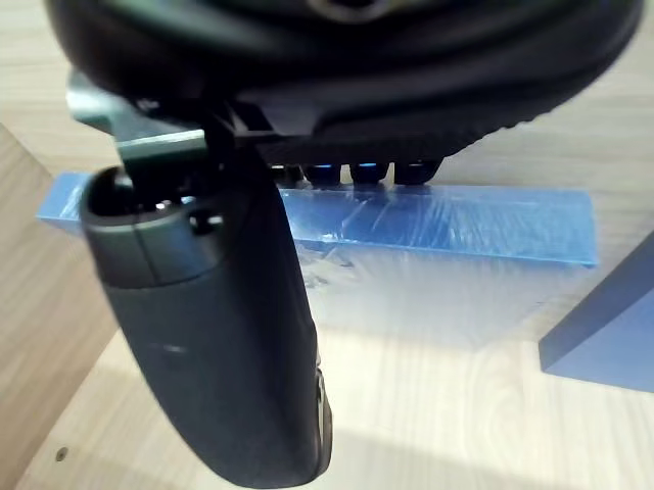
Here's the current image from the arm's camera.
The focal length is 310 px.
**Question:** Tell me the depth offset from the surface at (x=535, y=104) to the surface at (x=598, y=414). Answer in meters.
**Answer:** Relative to the surface at (x=535, y=104), the surface at (x=598, y=414) is further back by 0.240 meters.

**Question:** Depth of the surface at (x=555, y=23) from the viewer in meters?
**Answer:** The surface at (x=555, y=23) lies at roughly 0.040 meters from the camera.

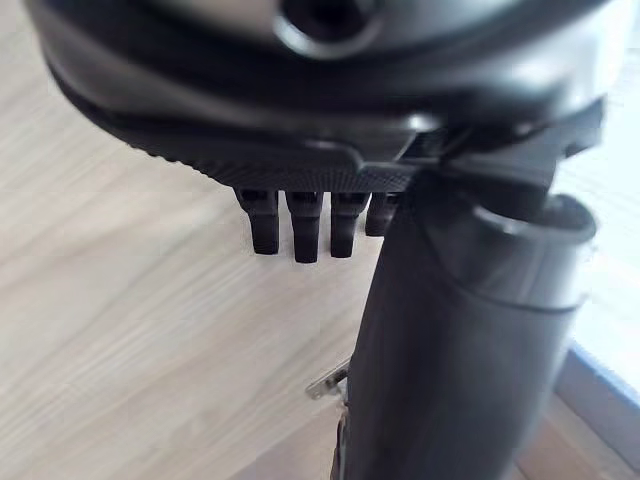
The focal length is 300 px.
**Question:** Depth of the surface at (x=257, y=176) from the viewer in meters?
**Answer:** The surface at (x=257, y=176) lies at roughly 0.073 meters from the camera.

